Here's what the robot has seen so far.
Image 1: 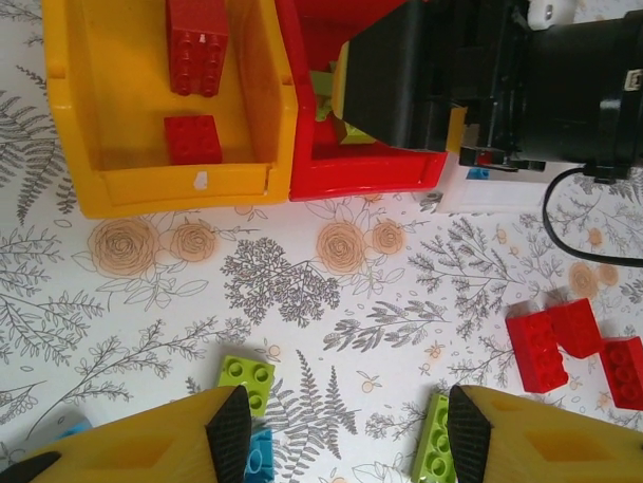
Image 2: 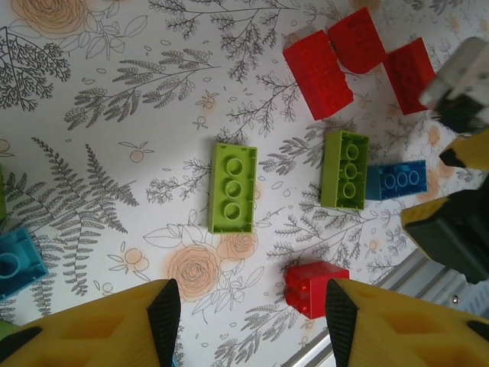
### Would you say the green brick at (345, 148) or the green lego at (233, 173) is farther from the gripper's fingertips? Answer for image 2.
the green brick

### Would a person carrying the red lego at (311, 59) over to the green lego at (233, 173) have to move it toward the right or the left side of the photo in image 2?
left

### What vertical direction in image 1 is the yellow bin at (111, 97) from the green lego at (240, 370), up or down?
up

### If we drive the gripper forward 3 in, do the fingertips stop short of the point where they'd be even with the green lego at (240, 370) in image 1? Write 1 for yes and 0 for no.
1

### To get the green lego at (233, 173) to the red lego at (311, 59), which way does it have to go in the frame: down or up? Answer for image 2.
up

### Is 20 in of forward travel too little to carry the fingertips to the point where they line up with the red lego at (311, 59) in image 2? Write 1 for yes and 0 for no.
0

